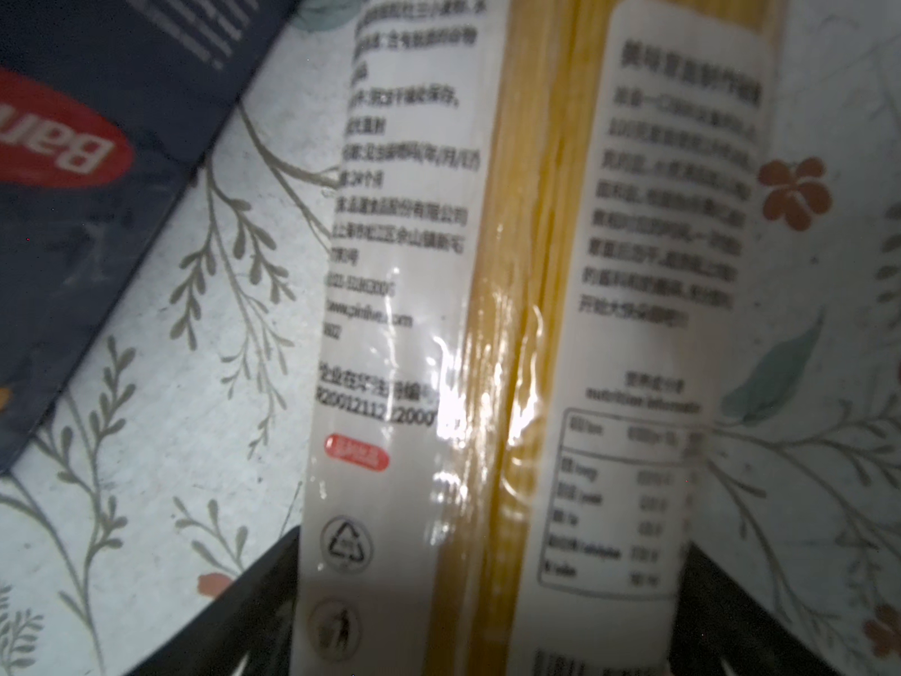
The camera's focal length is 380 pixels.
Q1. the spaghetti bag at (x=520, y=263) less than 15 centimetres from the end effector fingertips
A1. yes

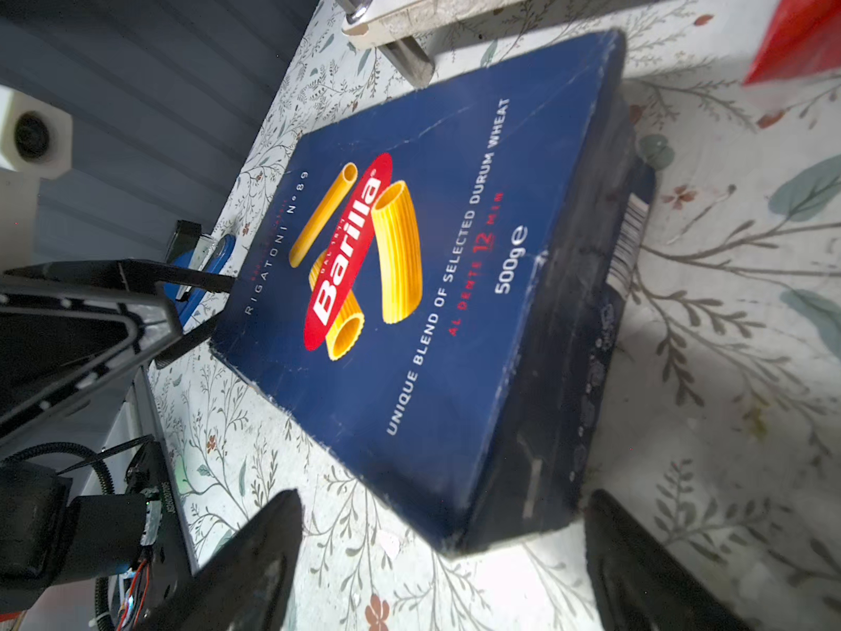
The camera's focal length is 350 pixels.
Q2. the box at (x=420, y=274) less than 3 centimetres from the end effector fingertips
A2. no

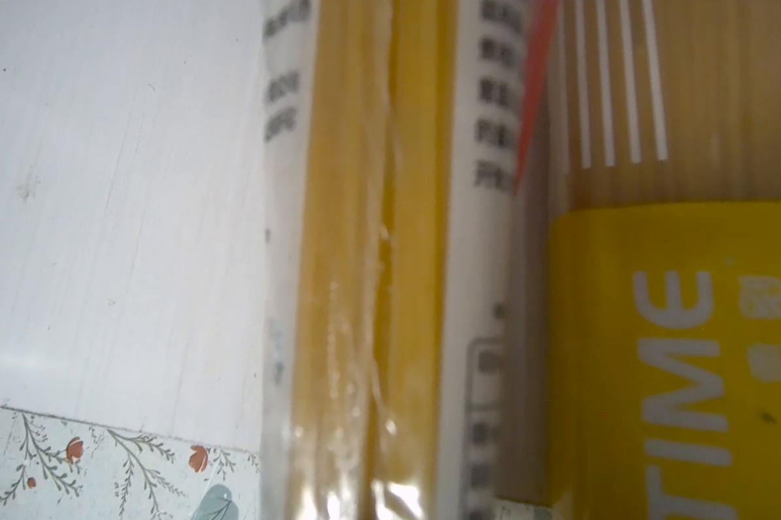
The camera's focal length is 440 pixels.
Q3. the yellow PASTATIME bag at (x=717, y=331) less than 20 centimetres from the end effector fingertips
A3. yes

